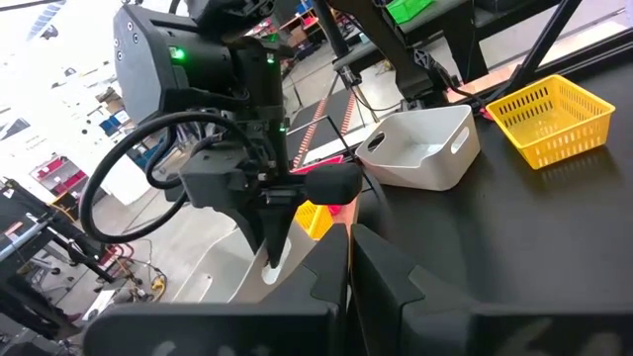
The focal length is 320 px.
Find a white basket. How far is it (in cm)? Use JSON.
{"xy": [422, 129], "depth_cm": 65.5}
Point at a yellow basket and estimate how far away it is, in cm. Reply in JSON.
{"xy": [552, 117], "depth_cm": 52.4}
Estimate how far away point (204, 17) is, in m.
0.250
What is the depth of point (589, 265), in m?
0.330
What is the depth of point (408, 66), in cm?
59.2
